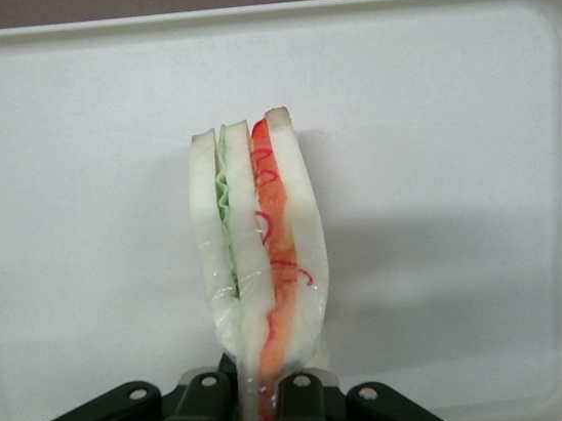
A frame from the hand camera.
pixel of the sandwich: [258, 249]
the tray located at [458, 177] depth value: 23 cm
